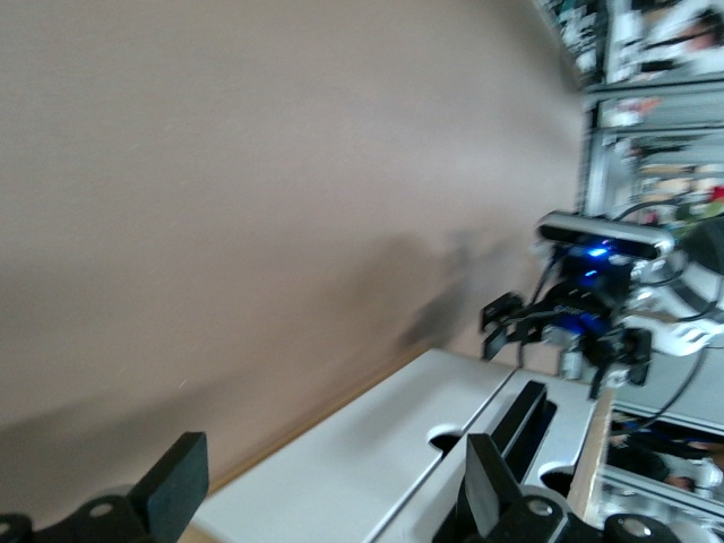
The distance from the camera to the white drawer fronts located at x=372, y=454 comes out to 0.319 m.
Comparing the spot at x=380, y=428 with the spot at x=11, y=293, the object at greater depth is the spot at x=380, y=428.
The depth at the spot at x=385, y=98 is 0.397 m.
Along the camera's viewing axis, the spot at x=376, y=352 is 0.439 m out.
The picture puts the spot at x=43, y=345 at a depth of 0.191 m.
The depth of the spot at x=60, y=448 is 0.202 m.
